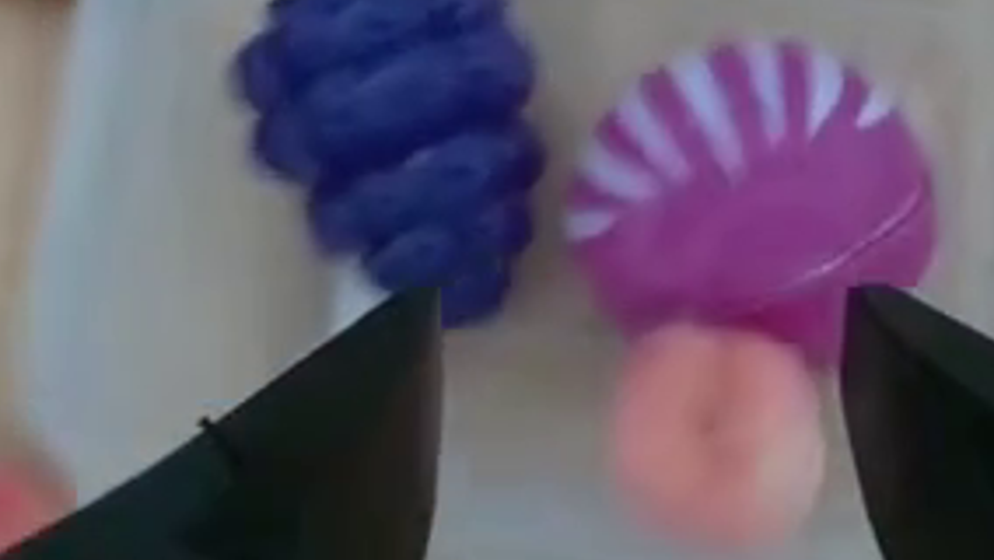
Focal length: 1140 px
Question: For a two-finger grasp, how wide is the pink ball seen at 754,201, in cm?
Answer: I'd estimate 5.2 cm.

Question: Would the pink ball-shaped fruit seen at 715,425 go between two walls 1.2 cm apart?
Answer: No.

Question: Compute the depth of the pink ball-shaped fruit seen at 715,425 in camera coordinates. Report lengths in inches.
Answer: Looks like 6.0 in.

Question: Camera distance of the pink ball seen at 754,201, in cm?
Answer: It's 15.6 cm away.

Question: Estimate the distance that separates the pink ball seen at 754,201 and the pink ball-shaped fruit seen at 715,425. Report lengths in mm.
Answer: Estimated: 31 mm.

